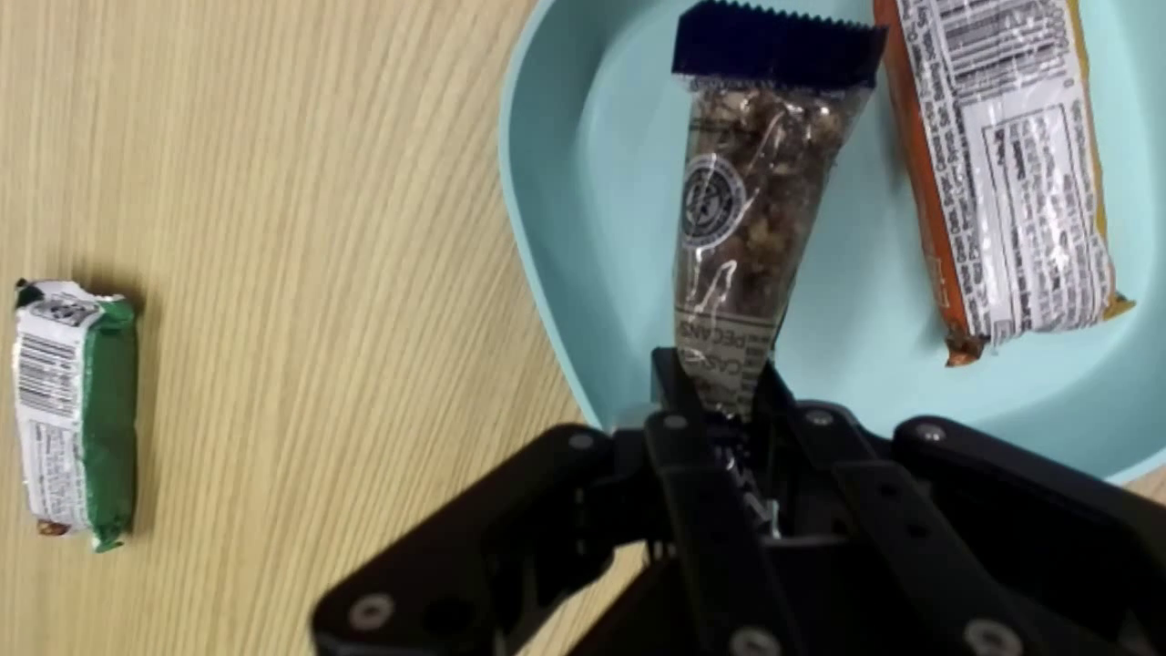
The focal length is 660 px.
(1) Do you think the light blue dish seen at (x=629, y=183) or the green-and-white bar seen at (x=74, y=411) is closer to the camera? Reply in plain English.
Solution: Looks like the light blue dish.
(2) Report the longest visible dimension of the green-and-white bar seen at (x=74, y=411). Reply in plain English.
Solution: Probably 11.1 centimeters.
